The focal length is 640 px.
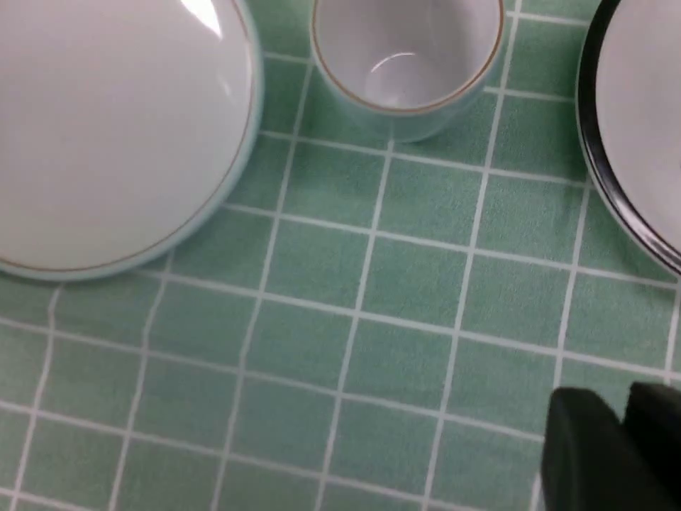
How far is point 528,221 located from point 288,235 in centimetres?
11.6

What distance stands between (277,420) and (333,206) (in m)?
0.11

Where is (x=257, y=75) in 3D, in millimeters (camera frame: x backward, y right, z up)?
(-311, -39, 86)

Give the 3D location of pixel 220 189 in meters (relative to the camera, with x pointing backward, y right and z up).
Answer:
(-0.305, -0.056, 0.031)

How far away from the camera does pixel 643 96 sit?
300mm

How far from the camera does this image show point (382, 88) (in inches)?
12.68

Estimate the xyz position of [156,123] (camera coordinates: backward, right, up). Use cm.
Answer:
(-32.3, -9.0, 6.5)

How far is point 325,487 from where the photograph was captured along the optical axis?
0.30 m

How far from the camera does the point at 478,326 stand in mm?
301

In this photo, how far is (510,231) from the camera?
1.000 ft

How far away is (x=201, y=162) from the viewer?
313 millimetres

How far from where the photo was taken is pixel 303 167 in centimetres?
32.2

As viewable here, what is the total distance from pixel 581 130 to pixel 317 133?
0.13 meters

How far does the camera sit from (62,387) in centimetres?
32.2

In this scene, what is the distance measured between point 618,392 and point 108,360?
24.2 cm

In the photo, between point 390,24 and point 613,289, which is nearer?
point 613,289

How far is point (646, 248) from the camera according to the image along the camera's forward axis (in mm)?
274

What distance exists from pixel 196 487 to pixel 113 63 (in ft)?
0.70

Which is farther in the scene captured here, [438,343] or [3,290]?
[3,290]

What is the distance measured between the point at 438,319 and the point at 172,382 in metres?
0.13
